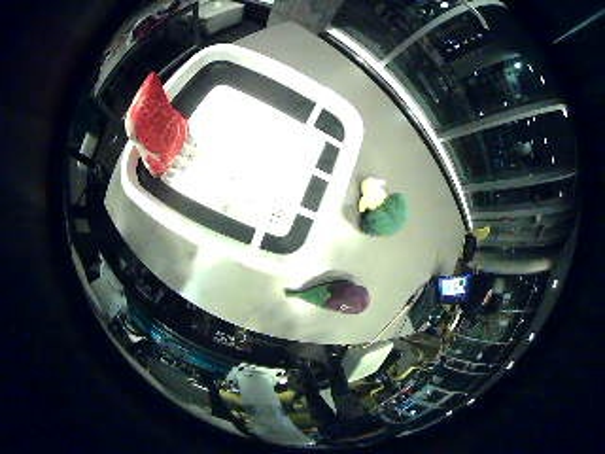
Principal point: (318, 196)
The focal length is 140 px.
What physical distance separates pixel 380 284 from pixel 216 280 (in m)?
0.497

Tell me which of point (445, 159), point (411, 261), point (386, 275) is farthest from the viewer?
point (445, 159)

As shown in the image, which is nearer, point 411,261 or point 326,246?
point 326,246

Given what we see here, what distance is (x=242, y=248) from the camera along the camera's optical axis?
6.52 inches

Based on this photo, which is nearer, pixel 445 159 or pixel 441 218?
pixel 441 218

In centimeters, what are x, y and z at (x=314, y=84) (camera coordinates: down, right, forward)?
(-19.3, -1.1, 22.2)

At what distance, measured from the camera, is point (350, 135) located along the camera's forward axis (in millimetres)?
262

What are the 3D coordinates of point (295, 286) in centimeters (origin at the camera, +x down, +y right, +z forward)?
(23.8, -6.2, 30.4)

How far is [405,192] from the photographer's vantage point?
50.0 cm

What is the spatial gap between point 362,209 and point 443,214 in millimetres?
663

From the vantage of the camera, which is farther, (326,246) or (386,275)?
(386,275)

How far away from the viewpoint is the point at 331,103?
24.6cm

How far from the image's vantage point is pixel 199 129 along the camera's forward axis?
8.72 inches

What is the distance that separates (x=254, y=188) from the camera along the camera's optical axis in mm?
265

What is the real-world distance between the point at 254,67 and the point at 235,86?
3.24 inches

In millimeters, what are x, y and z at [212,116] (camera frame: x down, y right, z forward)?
(-158, -233, 235)

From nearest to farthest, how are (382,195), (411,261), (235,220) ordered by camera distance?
(235,220)
(382,195)
(411,261)

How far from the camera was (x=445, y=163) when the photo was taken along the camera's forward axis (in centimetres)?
151.5

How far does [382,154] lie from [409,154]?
0.175m

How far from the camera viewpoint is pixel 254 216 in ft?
0.852

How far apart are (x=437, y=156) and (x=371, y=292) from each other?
72.13 inches

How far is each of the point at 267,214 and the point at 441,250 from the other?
0.974 metres

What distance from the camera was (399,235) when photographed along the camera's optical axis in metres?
0.471
